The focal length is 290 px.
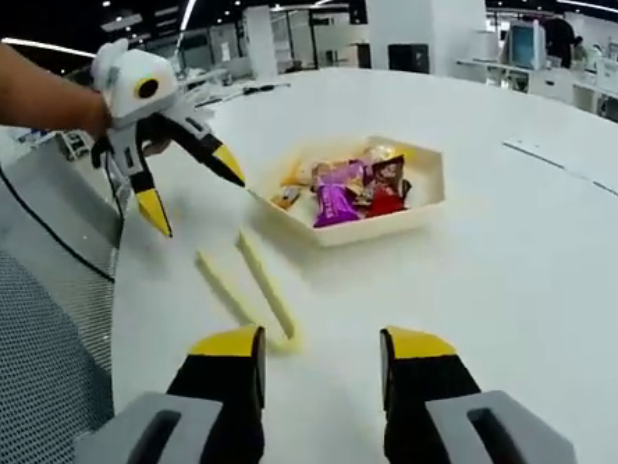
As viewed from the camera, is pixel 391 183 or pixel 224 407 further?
pixel 391 183

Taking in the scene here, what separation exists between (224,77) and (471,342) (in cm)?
634.2

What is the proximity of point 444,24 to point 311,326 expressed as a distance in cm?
315.4

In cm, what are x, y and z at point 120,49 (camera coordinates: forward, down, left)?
(20.7, -17.5, 19.4)

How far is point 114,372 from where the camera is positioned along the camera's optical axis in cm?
16.9

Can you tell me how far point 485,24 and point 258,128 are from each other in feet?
11.229

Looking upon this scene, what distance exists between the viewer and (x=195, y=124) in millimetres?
293

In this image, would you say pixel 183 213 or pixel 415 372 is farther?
pixel 183 213

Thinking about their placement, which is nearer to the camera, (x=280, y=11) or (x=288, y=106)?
(x=288, y=106)

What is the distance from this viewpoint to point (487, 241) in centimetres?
23.1

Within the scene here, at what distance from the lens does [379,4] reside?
253.7 centimetres

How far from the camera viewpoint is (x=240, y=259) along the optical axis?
0.264 m

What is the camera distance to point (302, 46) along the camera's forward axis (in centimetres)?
551.8

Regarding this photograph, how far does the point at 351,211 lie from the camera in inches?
9.72

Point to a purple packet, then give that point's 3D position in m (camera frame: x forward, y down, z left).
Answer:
(337, 201), at (0.253, -0.026, -0.025)

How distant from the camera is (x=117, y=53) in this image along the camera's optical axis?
206 millimetres

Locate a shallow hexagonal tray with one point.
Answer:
(429, 201)

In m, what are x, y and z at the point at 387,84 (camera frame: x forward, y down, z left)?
(0.943, -0.531, -0.283)

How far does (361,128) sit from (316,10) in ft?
21.044
